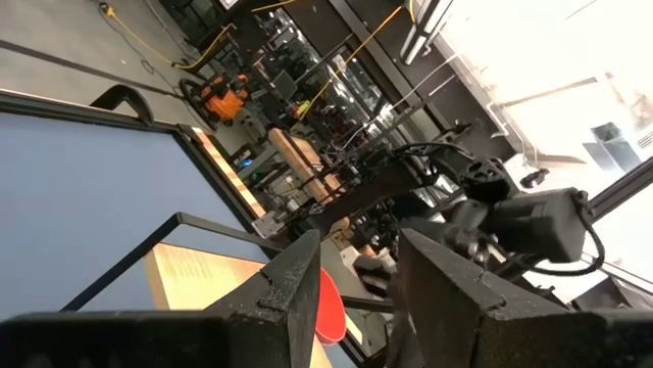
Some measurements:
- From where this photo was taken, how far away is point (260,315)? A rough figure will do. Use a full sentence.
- The estimated depth of point (260,315) from the camera is 6cm.
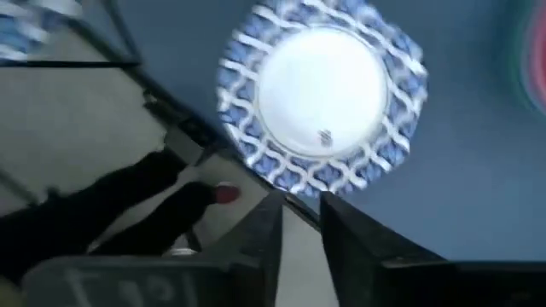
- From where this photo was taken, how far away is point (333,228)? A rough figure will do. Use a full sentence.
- The estimated depth of point (333,228) from the camera is 9cm.
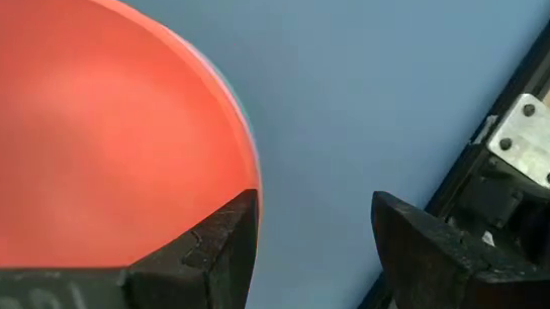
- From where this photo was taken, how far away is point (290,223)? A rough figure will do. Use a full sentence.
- The estimated depth of point (290,223) from the camera is 26cm.
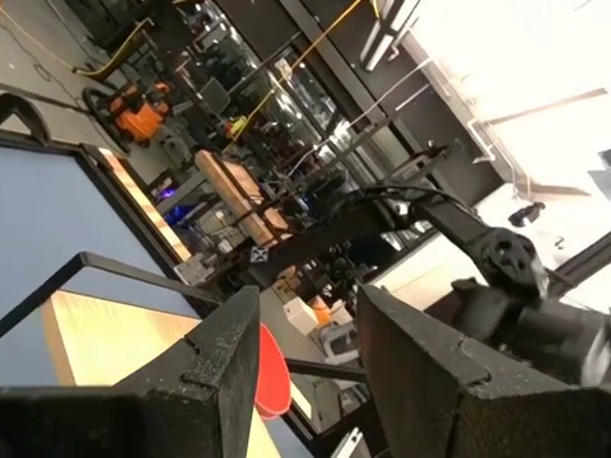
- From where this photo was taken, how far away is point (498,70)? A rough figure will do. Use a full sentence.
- The estimated depth of point (498,70) from the camera is 377cm.
